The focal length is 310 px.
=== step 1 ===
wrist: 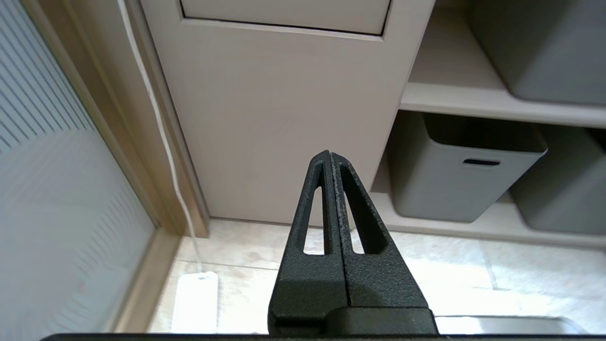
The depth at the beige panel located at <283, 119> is 571 mm.
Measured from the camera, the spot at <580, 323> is 726 mm away.
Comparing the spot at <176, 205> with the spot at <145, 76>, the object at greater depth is the spot at <176, 205>.
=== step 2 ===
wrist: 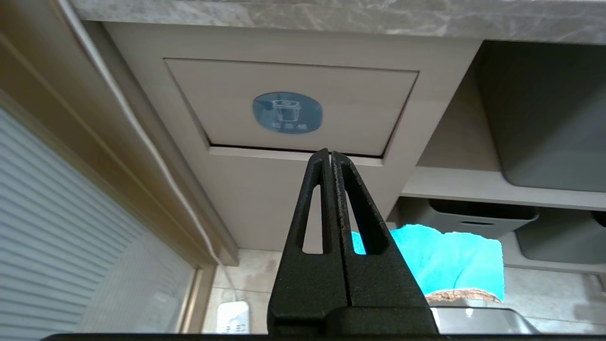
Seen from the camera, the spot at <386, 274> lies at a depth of 77 mm.
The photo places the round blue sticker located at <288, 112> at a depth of 435 mm.
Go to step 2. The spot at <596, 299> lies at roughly 901 mm from the camera.
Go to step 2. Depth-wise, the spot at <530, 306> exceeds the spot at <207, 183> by 266 mm.
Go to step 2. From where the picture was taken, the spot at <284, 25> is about 269 mm away.
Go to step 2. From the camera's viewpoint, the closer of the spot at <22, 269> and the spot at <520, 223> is the spot at <22, 269>.
